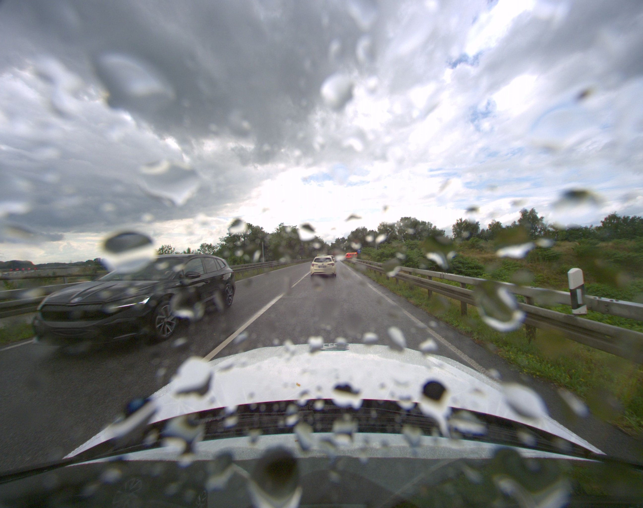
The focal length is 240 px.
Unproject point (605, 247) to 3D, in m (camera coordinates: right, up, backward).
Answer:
(62.86, 1.18, -54.13)

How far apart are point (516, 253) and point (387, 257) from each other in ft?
152

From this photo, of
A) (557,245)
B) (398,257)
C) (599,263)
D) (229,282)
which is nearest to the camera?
(229,282)

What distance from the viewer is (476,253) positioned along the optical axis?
56.1 m

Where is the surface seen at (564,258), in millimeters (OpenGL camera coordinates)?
(51878, -1290, -52276)

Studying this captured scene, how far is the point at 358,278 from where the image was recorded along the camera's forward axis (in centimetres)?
1508

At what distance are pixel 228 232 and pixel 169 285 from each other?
6736 centimetres

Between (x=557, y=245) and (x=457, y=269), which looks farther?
(x=557, y=245)

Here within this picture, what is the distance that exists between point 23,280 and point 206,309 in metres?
8.71

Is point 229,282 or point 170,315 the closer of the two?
point 170,315

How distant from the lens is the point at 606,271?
154ft

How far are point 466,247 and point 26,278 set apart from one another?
66587mm

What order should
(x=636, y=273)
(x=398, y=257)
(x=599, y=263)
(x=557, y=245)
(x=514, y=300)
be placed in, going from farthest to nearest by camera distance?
(x=557, y=245)
(x=599, y=263)
(x=636, y=273)
(x=398, y=257)
(x=514, y=300)

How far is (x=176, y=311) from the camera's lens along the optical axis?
16.6ft

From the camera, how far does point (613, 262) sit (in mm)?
47611

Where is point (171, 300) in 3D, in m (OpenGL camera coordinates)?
(-3.19, -0.97, -4.97)

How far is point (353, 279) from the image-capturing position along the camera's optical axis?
14.6 meters

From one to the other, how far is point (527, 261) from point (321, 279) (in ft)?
183

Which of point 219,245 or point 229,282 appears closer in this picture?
point 229,282

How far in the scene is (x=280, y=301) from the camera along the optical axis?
7970 mm

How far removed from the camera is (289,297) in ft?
28.2

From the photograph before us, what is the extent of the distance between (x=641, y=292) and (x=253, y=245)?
7185cm

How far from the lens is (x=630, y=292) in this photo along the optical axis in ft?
103
